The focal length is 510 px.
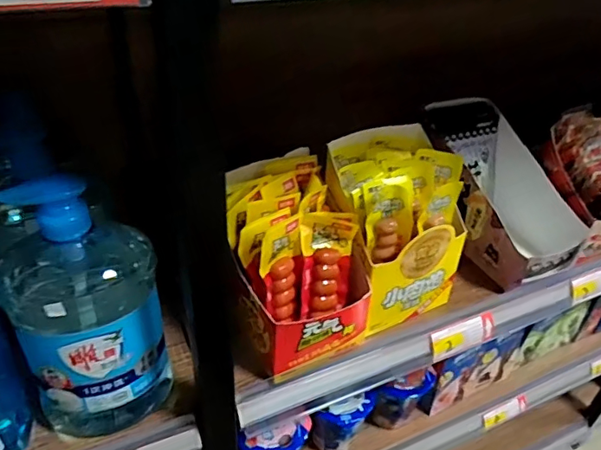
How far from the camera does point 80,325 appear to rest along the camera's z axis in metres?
0.427

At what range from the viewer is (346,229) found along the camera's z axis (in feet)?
1.653

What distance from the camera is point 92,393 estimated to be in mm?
431

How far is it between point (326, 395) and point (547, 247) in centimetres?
38.2

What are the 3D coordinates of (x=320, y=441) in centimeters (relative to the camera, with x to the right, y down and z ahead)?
(3.0, 32.1, 75.2)

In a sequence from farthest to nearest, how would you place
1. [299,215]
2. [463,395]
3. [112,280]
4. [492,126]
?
[463,395] → [492,126] → [299,215] → [112,280]

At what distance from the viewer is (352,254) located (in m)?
0.543

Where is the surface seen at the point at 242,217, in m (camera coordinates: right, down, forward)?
(-0.058, -0.007, 0.501)

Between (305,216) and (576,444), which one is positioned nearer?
(305,216)

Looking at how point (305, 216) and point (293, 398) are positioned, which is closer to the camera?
point (305, 216)

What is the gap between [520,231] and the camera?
774mm

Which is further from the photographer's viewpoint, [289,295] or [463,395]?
[463,395]

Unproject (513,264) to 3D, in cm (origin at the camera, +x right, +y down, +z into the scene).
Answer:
(26.4, 4.9, 63.1)

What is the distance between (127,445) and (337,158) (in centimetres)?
35.8

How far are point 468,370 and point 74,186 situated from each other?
0.656 m

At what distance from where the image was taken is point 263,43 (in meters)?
0.719

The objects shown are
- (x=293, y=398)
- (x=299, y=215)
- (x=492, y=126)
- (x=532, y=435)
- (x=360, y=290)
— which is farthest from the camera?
(x=532, y=435)

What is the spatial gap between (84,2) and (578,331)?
0.979 m

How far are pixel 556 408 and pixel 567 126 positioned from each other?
0.816 metres

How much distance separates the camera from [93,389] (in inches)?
16.96

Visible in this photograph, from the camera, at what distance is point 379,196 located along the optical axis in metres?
0.510

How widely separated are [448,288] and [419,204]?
0.414ft

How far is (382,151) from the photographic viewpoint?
570mm
